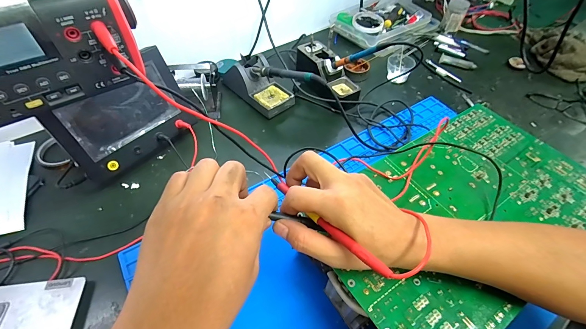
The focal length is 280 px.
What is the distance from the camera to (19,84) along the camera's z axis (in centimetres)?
22.3

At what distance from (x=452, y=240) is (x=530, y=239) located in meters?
0.076

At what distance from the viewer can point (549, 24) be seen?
948mm

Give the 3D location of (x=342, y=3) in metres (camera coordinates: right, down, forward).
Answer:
(0.156, -0.506, 0.886)

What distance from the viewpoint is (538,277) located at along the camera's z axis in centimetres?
24.0

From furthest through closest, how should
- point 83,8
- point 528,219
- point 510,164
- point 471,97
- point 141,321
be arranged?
point 471,97 > point 510,164 > point 528,219 > point 83,8 > point 141,321

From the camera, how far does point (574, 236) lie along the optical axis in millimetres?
261

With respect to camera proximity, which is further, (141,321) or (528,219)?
(528,219)

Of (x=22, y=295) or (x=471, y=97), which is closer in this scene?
(x=22, y=295)

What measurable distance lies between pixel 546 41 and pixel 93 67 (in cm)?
108.9

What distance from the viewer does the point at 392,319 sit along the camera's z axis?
26.4 cm

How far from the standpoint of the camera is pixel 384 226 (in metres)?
0.244

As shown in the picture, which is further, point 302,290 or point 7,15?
point 302,290

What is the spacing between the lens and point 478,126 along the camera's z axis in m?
0.436

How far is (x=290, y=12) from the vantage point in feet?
2.904

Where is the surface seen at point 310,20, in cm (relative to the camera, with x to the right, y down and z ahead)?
(5.6, -45.7, 89.3)

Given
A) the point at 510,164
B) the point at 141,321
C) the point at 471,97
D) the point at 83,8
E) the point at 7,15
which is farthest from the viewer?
the point at 471,97

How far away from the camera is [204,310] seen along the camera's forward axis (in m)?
0.156

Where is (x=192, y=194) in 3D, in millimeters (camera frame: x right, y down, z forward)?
(-69, 21, 195)

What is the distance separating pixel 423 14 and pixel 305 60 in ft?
1.552

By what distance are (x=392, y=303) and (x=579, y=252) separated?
16.8 cm

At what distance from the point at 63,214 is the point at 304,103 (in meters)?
0.506

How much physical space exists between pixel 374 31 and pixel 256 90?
1.375 feet
